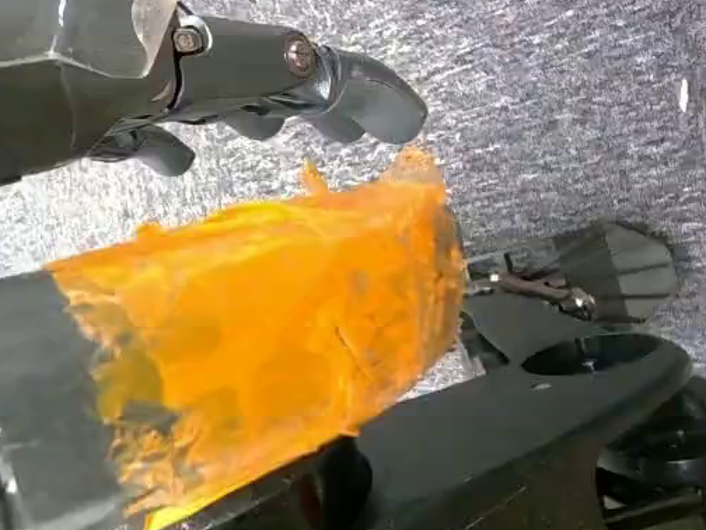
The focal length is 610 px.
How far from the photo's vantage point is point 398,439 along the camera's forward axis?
0.170 m

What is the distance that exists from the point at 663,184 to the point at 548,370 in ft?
1.112

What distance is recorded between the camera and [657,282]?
0.512 meters

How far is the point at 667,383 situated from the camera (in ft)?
0.604

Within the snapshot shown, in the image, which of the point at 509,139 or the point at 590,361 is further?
the point at 509,139

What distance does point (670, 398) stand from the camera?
195mm

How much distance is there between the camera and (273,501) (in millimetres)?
112

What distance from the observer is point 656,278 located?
51.2 centimetres

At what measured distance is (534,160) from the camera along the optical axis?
21.58 inches

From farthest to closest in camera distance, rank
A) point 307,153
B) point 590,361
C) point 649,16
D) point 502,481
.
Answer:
point 307,153, point 649,16, point 590,361, point 502,481

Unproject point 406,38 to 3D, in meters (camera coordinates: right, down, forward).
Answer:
(0.047, -0.208, 0.580)

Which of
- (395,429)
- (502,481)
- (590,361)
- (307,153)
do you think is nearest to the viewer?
(502,481)

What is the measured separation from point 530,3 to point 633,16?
7.7cm

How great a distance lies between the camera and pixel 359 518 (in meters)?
0.128

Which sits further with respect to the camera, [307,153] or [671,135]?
[307,153]

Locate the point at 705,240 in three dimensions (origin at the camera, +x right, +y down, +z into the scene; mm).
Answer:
(261, -18, 503)

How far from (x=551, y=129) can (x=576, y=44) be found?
6.7cm

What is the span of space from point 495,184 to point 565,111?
0.261ft

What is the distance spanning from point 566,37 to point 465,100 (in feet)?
0.297

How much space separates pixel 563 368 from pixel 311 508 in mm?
140

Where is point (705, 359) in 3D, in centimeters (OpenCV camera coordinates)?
(27.0, 7.5, 51.6)

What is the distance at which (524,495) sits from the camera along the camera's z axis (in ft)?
0.462

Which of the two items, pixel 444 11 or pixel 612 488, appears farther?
pixel 444 11
